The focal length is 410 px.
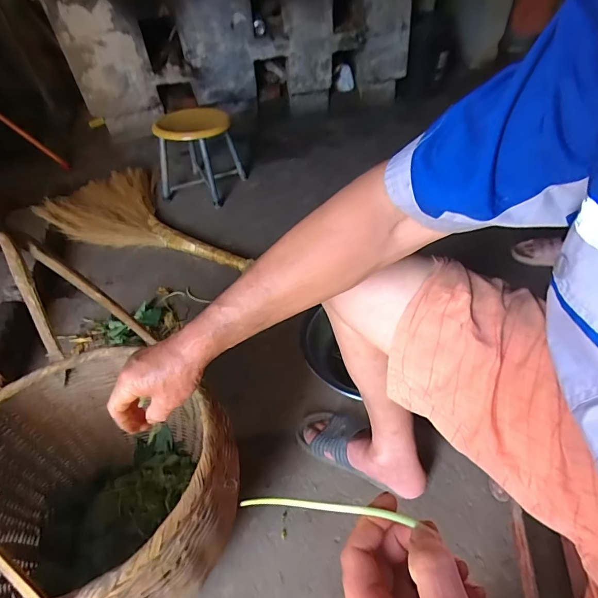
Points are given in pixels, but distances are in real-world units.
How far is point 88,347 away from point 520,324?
1.026 meters

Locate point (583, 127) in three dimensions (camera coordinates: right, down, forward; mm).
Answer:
(172, -104, 246)

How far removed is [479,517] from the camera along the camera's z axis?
73.3 cm

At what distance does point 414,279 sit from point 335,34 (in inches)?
79.38

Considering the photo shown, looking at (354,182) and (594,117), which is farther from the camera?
(354,182)

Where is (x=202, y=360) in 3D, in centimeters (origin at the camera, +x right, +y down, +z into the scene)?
(-9.8, 6.3, 41.2)

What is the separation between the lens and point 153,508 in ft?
2.174

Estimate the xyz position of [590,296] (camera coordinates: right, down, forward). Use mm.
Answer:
(174, -2, 243)

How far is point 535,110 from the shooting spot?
253mm

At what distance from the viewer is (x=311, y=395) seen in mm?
897

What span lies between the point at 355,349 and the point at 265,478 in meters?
0.352

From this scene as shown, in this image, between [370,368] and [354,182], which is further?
[370,368]

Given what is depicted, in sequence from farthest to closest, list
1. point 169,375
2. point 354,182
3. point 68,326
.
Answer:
point 68,326 → point 169,375 → point 354,182

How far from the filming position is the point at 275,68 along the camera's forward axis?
7.042 ft

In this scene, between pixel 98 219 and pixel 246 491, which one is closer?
pixel 246 491

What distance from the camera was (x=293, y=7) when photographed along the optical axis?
6.436 feet

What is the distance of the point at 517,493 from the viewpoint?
17.41 inches

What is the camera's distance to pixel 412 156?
12.29 inches

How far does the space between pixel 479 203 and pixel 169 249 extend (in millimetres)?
1213

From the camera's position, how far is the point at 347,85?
7.317 feet

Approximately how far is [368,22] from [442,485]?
2150mm

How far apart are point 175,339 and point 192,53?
7.248 feet

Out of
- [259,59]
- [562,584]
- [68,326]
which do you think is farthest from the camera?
[259,59]
